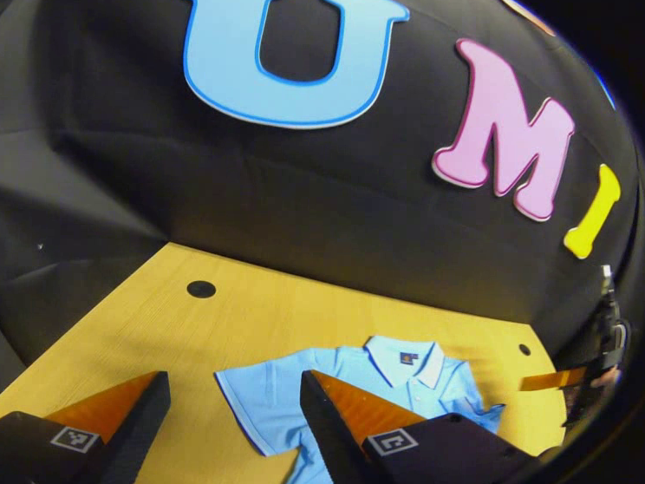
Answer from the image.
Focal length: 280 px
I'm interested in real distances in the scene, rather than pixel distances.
(1) Measure the spot at pixel [262, 392] to the spot at pixel [144, 264], straight line.
Solution: Roughly 14.5 inches.
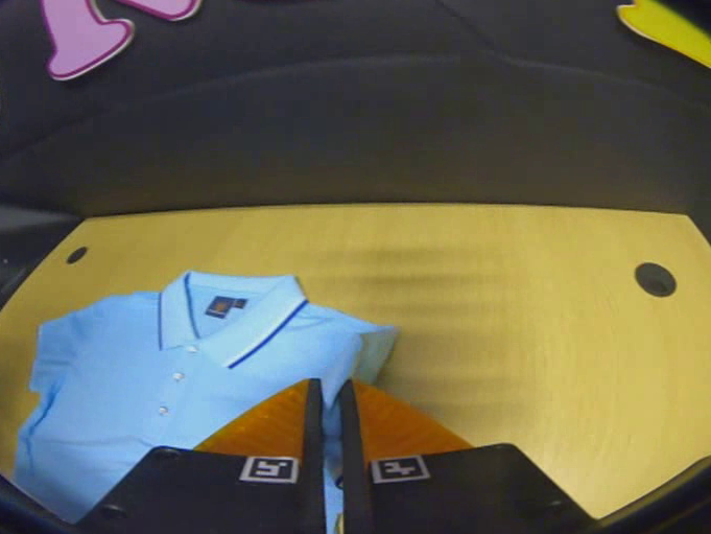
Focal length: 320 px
(2) Measure the spot at pixel [519, 113] to the spot at pixel [310, 115], straight line.
Solution: Roughly 8.2 inches.
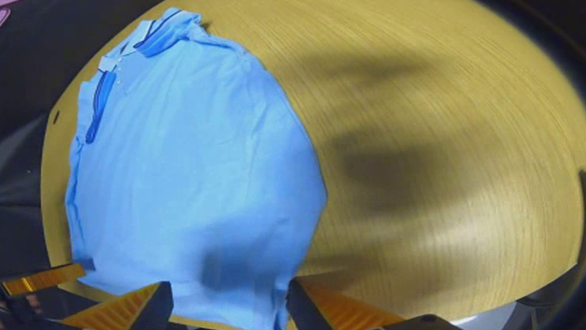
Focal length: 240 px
(3) Measure the spot at pixel [252, 121] to the spot at pixel [393, 203], straight line.
Solution: Roughly 4.9 inches.
